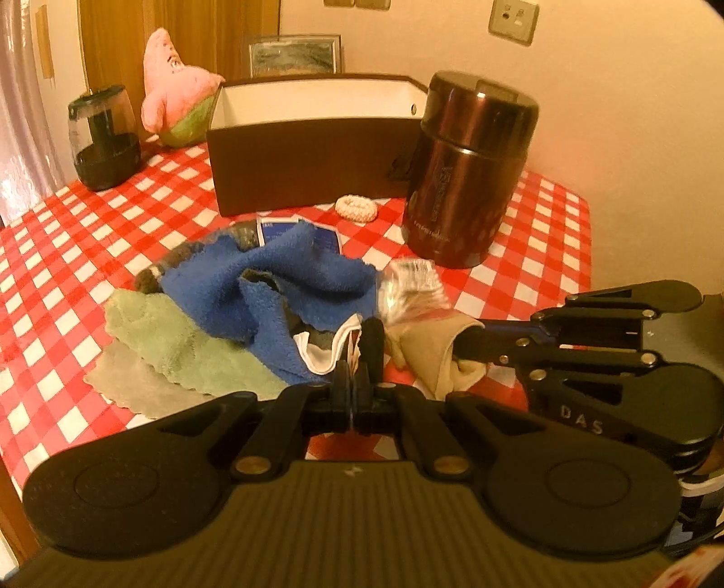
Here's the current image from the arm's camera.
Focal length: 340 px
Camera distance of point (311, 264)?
25.3 cm
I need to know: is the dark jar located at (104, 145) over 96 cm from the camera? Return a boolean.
false
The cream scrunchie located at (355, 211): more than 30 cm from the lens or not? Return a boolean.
true
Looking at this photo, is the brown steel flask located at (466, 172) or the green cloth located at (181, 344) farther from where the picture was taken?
the brown steel flask
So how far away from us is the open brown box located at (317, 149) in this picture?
36.0 cm
